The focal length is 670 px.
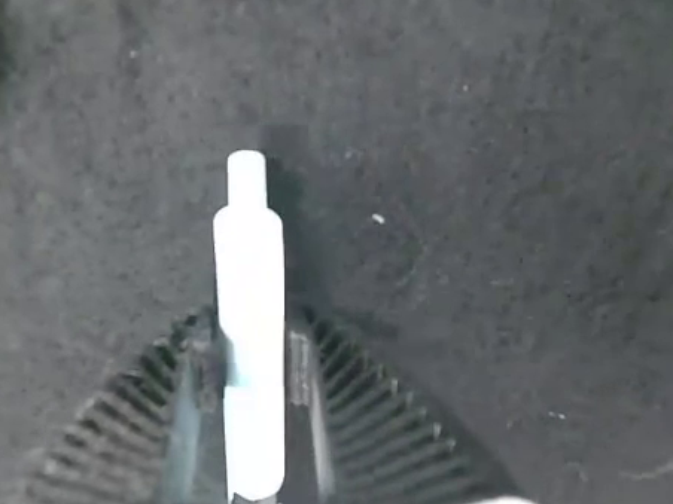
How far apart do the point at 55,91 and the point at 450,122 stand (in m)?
0.07

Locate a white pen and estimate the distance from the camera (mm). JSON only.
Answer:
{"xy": [247, 266], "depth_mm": 111}

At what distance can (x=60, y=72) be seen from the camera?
0.10m

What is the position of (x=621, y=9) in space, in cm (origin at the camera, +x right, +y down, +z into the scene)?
(4.4, -3.8, 10.8)

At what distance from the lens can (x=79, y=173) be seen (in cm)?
11.2

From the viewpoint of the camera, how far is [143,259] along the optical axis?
0.12 meters

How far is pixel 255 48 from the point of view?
0.347 feet

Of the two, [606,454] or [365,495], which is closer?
[365,495]

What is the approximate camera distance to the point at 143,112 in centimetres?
10.9

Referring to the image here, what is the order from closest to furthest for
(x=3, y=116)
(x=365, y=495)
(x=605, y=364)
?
(x=365, y=495) → (x=3, y=116) → (x=605, y=364)

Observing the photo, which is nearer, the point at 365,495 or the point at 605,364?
the point at 365,495

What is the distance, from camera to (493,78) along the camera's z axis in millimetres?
111

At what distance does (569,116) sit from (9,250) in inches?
3.90

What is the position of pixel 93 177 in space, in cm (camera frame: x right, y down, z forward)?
(-4.1, -1.3, 11.3)

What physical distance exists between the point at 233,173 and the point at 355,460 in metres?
0.05

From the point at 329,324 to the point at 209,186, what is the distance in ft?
0.11

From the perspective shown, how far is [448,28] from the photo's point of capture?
0.11 metres

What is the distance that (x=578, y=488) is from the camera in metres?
0.15
